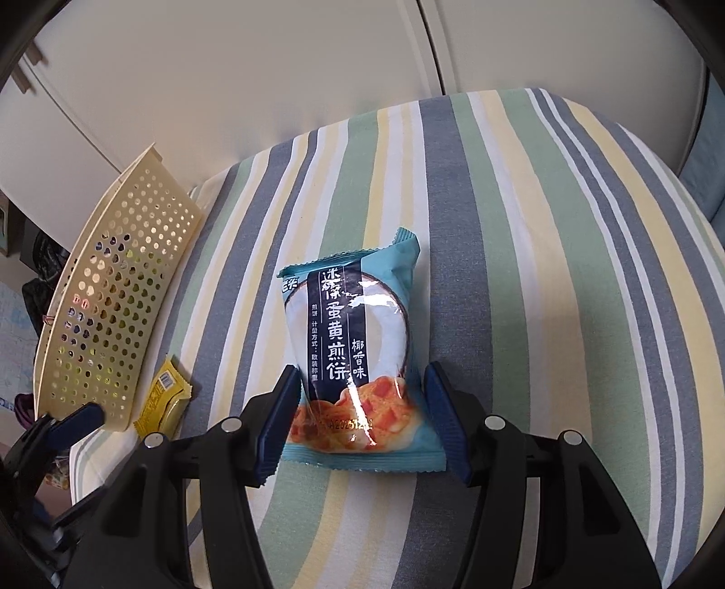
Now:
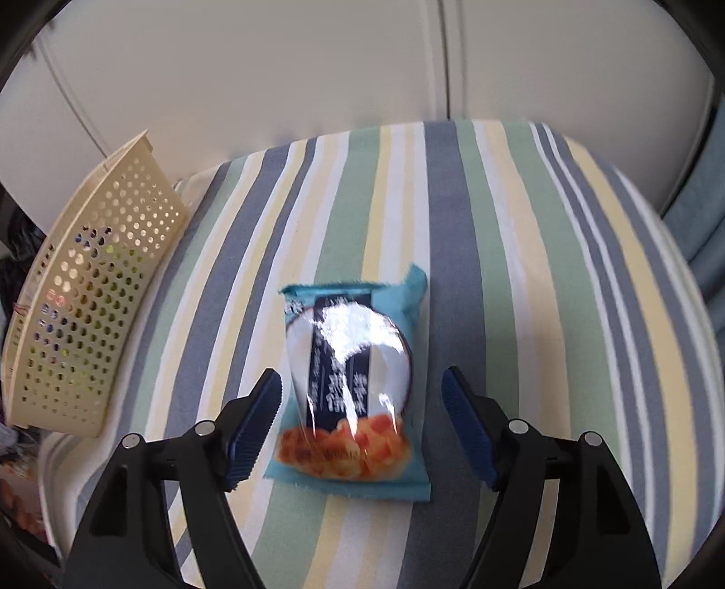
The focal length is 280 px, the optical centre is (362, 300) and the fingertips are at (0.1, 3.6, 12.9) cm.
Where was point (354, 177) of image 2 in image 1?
[354, 161]
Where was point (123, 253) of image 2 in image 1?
[143, 256]
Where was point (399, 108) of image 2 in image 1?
[394, 90]
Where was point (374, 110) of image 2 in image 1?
[369, 95]
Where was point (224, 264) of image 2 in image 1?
[236, 256]
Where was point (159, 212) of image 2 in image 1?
[175, 216]
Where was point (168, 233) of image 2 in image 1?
[185, 235]
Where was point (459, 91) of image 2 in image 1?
[450, 69]
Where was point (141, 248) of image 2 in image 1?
[159, 251]
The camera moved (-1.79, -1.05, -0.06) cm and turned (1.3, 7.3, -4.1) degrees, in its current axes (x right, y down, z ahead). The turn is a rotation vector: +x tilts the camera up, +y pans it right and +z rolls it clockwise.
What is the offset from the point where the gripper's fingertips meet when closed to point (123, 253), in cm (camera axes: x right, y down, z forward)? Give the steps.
Same point in image 1: (143, 256)
Lens distortion: too large to triangulate
Depth ≈ 16.7 cm
Right of the camera ≈ -19.9 cm
Down from the camera ≈ -3.9 cm
From the fingertips = (right, down, depth) - fingertips = (-19.9, -3.9, 16.7) - (0.1, 3.6, 12.9) = (-20.0, -7.5, 3.8) cm
Would closing now pinch that exact spot? no
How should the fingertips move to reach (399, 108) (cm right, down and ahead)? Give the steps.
Same point in image 1: (394, 90)
Lens distortion: too large to triangulate
Depth ≈ 22.3 cm
Right of the camera ≈ 3.5 cm
Down from the camera ≈ -18.5 cm
From the fingertips = (right, down, depth) - fingertips = (3.5, -18.5, 22.3) - (0.1, 3.6, 12.9) = (3.4, -22.1, 9.4) cm
Would closing now pinch that exact spot? no
